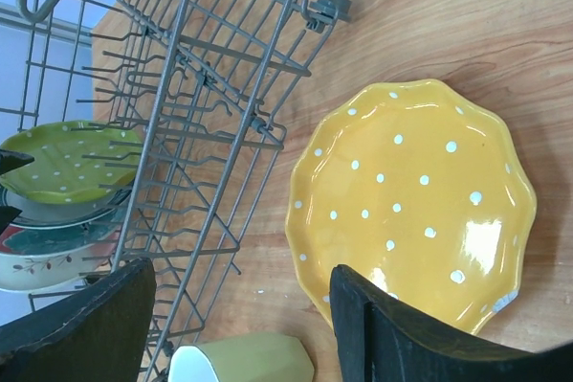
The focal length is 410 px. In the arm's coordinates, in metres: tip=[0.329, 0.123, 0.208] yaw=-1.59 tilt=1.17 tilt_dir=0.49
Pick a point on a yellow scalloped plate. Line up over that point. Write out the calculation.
Yellow scalloped plate: pixel (414, 201)
Spot straight below the gripper: (461, 255)
Offset right in the image: about -0.031 m
Offset up in the image: about 0.038 m
Image right, in the arm's axes = (cos(yaw), sin(yaw)) = (cos(-1.59), sin(-1.59)) = (-0.019, -1.000)
Image up, in the arm's axes = (-sin(yaw), cos(yaw)) = (1.000, -0.019)
Move = offset right * image right + offset up * image up = -0.031 * (-0.019, -1.000) + 0.038 * (1.000, -0.019) = (0.039, 0.030) m
Target = tip + move = (0.329, 0.123) + (0.039, 0.030) = (0.368, 0.153) m
Length of the move = sqrt(0.039^2 + 0.030^2) = 0.049 m
Already lined up (within 0.02 m)? 0.049 >= 0.02, so no
